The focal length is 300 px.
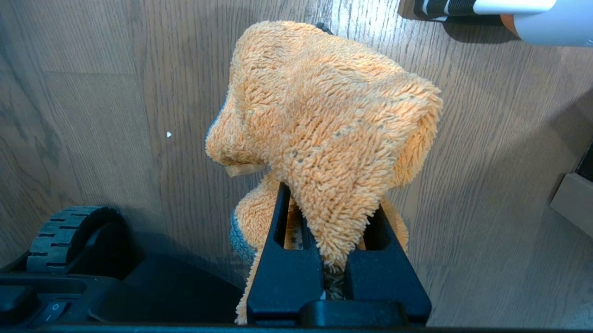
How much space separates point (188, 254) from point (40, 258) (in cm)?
20.3

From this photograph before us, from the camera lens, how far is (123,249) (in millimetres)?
481

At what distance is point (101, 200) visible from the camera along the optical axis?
18.74 inches

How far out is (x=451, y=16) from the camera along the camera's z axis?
0.29 meters

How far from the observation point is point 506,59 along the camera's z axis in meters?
0.37

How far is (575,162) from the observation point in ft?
1.41

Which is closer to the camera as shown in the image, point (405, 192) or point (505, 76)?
point (505, 76)

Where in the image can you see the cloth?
(324,111)

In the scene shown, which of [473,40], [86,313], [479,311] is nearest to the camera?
[86,313]

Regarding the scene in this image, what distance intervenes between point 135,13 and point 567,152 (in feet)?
2.03

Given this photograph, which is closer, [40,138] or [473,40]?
[473,40]

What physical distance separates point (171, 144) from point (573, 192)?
58.3cm

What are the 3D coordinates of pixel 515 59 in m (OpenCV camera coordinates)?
(0.282, -0.140, 0.374)

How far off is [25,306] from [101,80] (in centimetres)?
27.6

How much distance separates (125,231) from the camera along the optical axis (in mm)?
491

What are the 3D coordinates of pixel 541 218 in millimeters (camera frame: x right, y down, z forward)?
(400, 81, 473)

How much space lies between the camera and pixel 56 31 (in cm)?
37.1

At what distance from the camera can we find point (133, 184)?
46.1 centimetres
